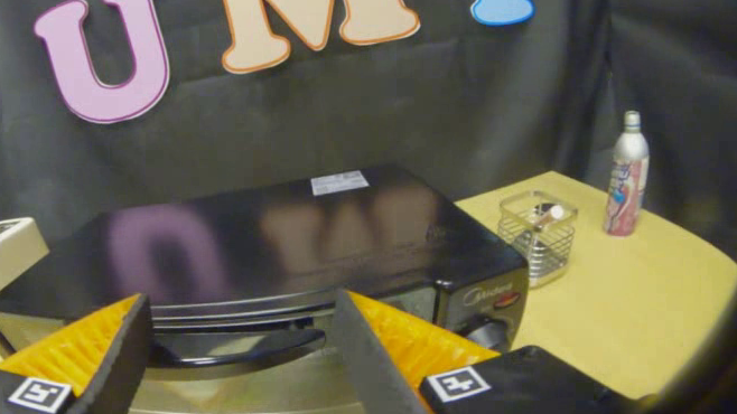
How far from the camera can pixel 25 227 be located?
1.282 ft

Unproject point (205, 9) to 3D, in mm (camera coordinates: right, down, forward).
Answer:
(-254, -384, 488)

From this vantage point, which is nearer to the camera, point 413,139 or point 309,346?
point 309,346

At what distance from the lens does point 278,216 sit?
10.73 inches

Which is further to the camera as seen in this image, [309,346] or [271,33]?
[271,33]

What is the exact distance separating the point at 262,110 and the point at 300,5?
22.2 centimetres

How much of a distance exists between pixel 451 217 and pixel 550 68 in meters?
0.64

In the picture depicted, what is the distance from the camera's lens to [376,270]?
0.19 meters

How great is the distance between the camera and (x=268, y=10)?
1.669ft

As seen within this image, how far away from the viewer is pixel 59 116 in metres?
0.52

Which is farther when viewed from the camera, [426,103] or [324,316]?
[426,103]

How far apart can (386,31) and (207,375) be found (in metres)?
0.62

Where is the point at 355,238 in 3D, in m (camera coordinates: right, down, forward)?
(-0.007, 0.022, 0.226)

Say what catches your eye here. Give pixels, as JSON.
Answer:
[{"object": "bottle", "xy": [627, 175]}, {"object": "wire basket", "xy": [539, 237]}, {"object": "oven door", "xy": [248, 398]}, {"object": "table", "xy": [638, 310]}]

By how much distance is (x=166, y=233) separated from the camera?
25.5cm

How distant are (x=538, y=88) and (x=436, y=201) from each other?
0.58m

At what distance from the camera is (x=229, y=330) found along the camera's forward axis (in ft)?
0.51

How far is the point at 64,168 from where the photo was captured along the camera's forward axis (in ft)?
1.85
